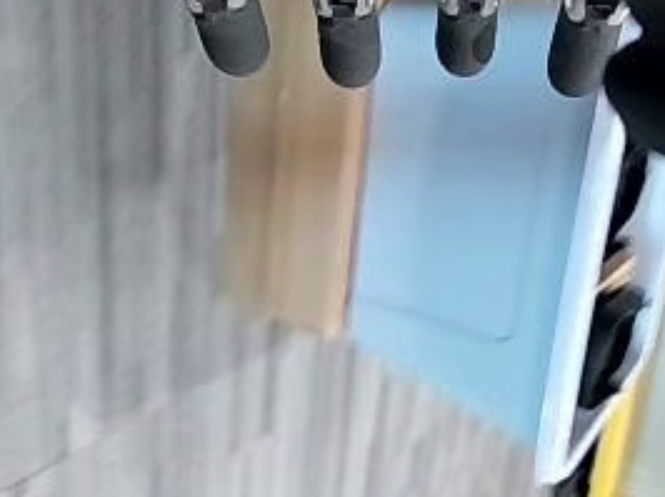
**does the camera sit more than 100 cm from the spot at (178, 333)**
no

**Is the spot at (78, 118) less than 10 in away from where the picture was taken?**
no

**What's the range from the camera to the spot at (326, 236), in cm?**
The depth is 77.2 cm.

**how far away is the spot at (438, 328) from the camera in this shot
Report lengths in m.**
It's roughly 0.741 m from the lens.

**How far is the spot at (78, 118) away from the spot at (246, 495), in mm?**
roughly 575 mm

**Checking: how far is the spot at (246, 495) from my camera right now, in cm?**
The spot at (246, 495) sits about 103.5 cm away.

